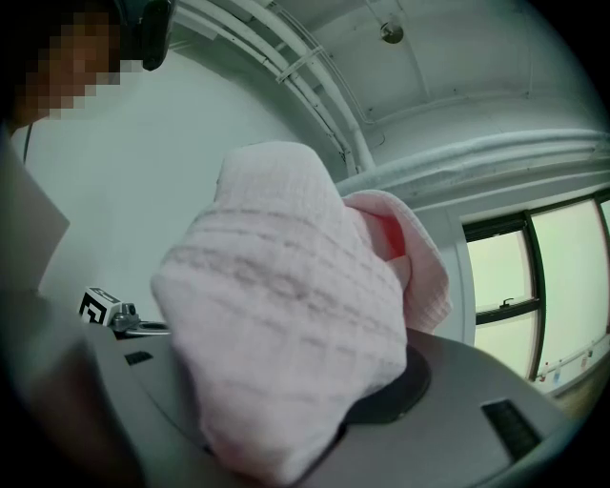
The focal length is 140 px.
the point at (x=238, y=133) z-depth:
73.0cm.
Euclidean distance the point at (x=403, y=127) to the point at (x=238, y=133):
177.7cm.
estimated 3D distance, the point at (x=319, y=154) to the point at (x=428, y=193):
125.0cm.
est. distance the point at (x=310, y=131) to the point at (x=191, y=187):
160.0cm.
camera-nearest of the point at (x=310, y=131) and the point at (x=408, y=140):
The point at (x=408, y=140).
the point at (x=191, y=187) z distance from camera:
50.4cm.
depth order the point at (x=319, y=154) vs the point at (x=428, y=193) - farther:
The point at (x=319, y=154).
